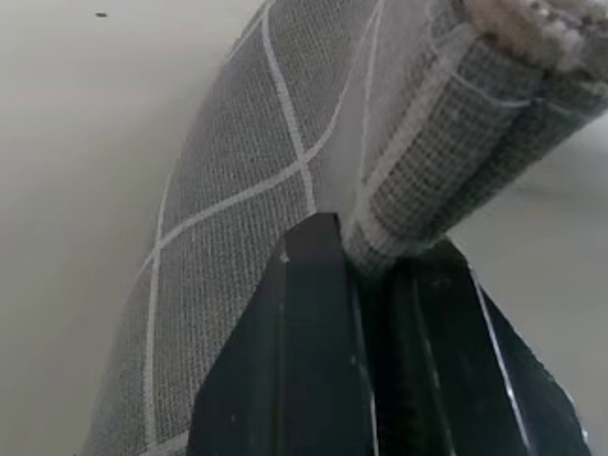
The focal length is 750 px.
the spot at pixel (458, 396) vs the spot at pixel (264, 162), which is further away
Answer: The spot at pixel (264, 162).
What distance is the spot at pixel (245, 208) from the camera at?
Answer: 12.9 cm.
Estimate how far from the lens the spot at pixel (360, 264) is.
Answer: It's about 7.5 cm away.
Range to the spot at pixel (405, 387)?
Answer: About 6.6 cm from the camera.
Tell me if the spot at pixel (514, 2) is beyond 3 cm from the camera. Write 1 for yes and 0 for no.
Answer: 1
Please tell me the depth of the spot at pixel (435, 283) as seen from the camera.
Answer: It's 7.1 cm away.
